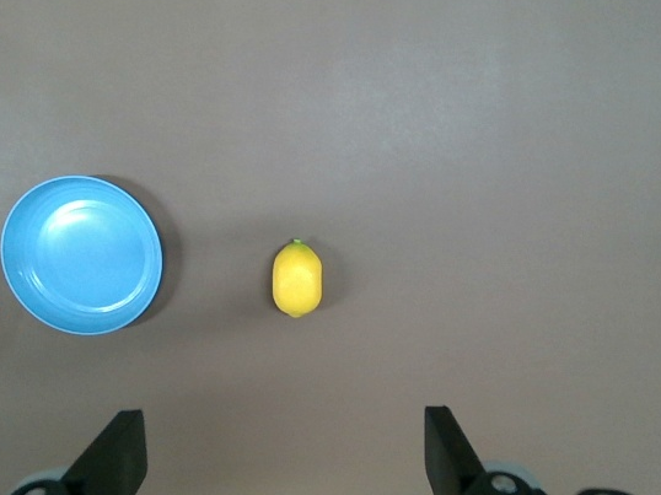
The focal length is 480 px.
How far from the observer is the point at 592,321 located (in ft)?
2.02

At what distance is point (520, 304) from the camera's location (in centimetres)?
60.9

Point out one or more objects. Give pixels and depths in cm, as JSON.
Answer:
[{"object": "lemon", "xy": [297, 279], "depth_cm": 54.1}, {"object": "blue plate", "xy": [82, 253], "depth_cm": 58.7}]

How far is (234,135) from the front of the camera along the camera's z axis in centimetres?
56.9

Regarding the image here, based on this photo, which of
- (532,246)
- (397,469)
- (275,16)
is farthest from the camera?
(397,469)

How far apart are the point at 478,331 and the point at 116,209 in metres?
0.48

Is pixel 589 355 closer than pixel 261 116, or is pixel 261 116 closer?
pixel 261 116

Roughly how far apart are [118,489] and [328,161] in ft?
1.58

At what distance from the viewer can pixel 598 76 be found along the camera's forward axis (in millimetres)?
560

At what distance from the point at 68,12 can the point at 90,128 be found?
13.4 centimetres

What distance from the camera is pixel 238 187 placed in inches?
22.85

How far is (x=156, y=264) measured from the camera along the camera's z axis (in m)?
0.58

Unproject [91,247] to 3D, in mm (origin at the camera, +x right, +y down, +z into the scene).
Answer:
(-300, 0, 586)

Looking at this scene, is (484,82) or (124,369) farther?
(124,369)

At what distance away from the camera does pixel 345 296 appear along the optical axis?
606mm

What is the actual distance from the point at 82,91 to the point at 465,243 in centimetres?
50.1

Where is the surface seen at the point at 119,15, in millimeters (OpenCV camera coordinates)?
(-247, -272, 542)

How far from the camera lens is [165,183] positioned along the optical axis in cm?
57.9
